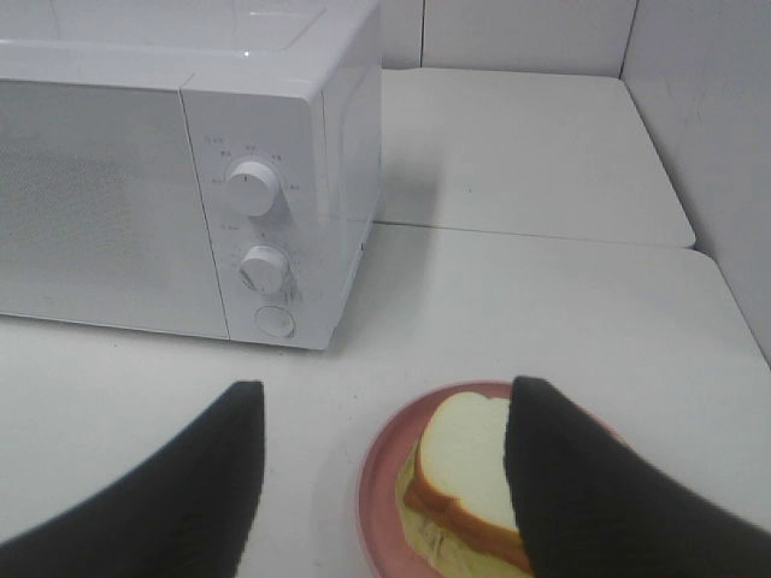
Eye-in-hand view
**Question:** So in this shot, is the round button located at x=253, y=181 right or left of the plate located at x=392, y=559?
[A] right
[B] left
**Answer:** [B]

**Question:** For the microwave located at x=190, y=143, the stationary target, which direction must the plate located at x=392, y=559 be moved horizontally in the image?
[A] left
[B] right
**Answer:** [A]

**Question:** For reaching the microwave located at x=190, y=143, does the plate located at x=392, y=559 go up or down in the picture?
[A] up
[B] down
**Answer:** [A]

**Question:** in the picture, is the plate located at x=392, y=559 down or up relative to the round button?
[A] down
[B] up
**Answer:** [A]

